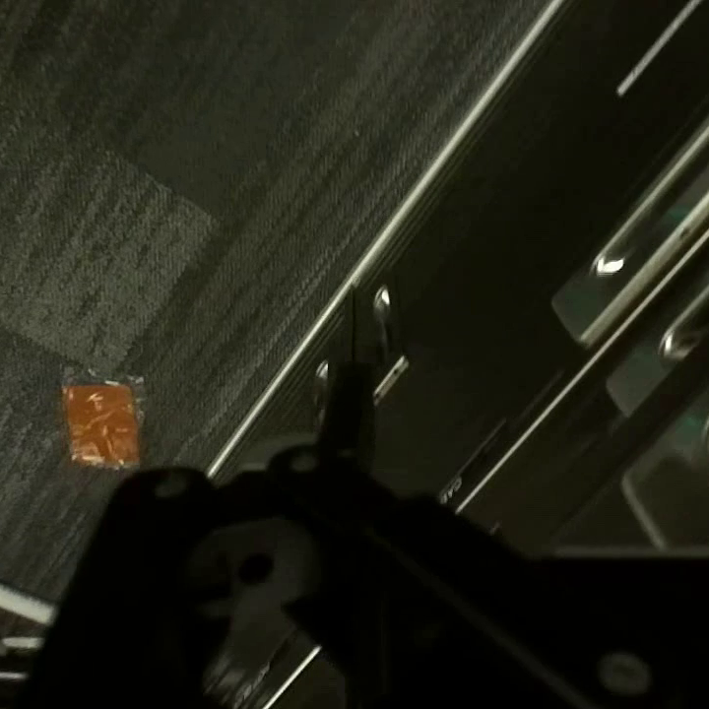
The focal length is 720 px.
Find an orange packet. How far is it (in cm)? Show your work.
Location: (101, 424)
Endpoints: (67, 429), (139, 423)
Span in pixels = sqrt((139 - 67)^2 + (429 - 423)^2) = 72 px
True span ≈ 10.6 cm
Depth = focal length * true span / span in pixels = 720 * 10.6 / 72 = 106.0 cm
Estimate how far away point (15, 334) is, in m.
1.02
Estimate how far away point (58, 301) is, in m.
1.01
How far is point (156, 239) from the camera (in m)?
0.99
